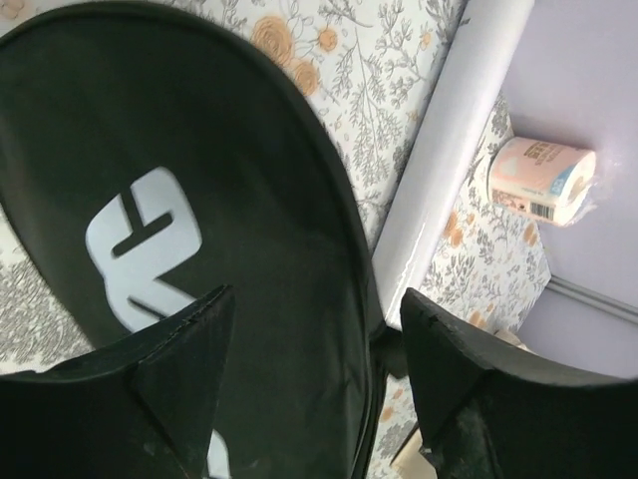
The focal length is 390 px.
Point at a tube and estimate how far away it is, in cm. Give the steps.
Location: (449, 161)
Opposite edges: (415, 143), (468, 165)
Size in pixels = sqrt((468 - 415)**2 + (165 - 143)**2) = 57 px
Real size ~ 6.3 cm
Depth = focal length * real size / size in pixels = 390 * 6.3 / 57 = 43.1 cm
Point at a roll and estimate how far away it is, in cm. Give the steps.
Location: (543, 180)
Opposite edges: (535, 219), (549, 141)
Size in pixels = sqrt((549 - 535)**2 + (219 - 141)**2) = 79 px
Real size ~ 11.0 cm
Depth = focal length * real size / size in pixels = 390 * 11.0 / 79 = 54.3 cm
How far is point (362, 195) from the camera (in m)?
0.43
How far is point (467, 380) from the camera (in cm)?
8.1
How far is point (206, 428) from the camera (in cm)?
11.5
